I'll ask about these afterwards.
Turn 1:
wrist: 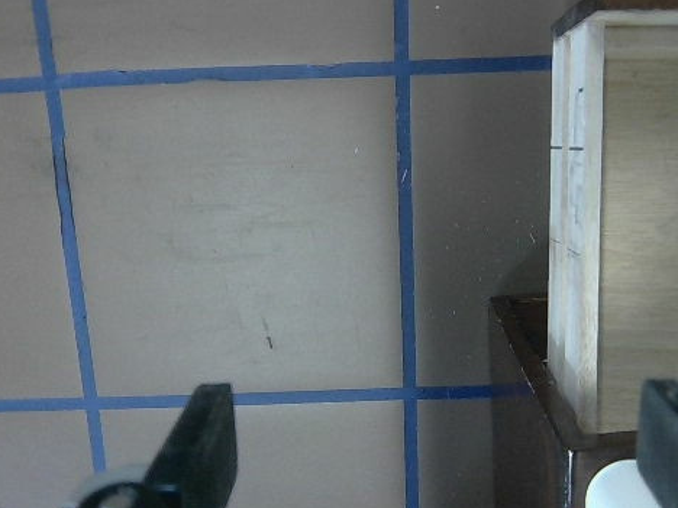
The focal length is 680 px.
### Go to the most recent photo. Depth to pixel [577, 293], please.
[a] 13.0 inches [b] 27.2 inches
a

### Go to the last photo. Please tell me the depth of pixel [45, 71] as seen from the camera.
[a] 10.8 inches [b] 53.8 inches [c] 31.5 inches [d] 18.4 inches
d

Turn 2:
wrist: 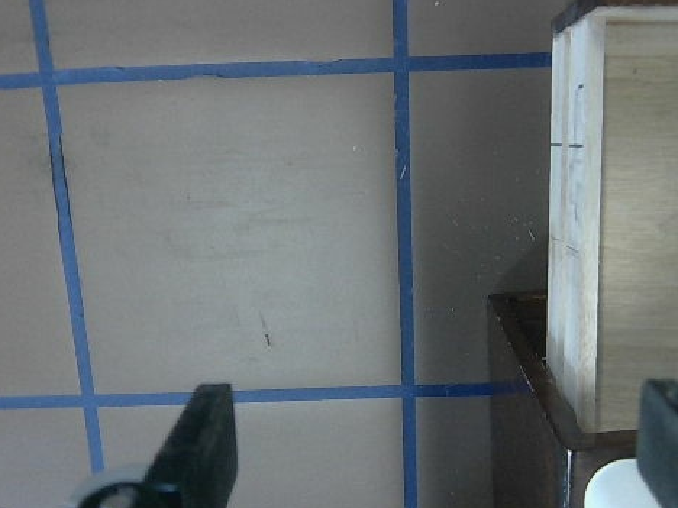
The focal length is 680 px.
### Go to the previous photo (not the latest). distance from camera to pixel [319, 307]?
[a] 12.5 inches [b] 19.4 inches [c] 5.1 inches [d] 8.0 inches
b

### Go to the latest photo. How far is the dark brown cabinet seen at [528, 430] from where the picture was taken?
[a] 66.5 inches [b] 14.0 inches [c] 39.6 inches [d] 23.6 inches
b

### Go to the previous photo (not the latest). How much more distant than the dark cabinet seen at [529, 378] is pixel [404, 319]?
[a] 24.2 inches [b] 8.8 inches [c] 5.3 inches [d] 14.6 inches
c

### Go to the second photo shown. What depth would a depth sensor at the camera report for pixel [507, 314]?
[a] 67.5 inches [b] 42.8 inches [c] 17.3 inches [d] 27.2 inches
c

